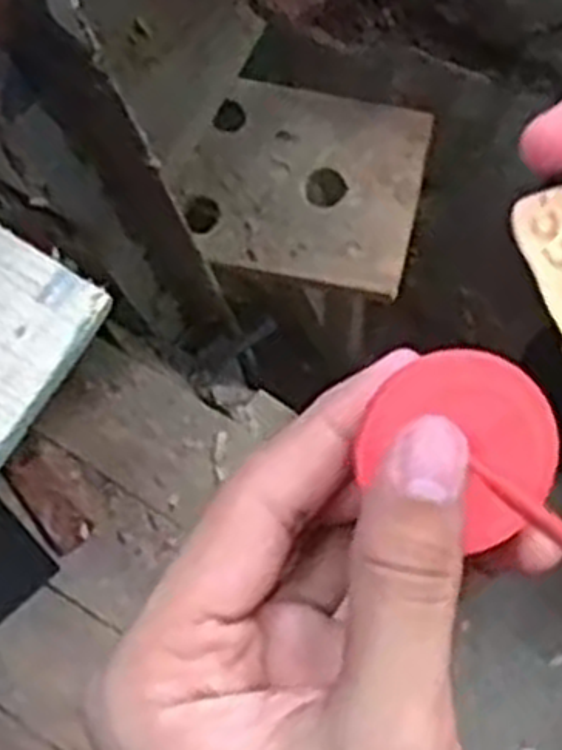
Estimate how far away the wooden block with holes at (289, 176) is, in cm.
52.9
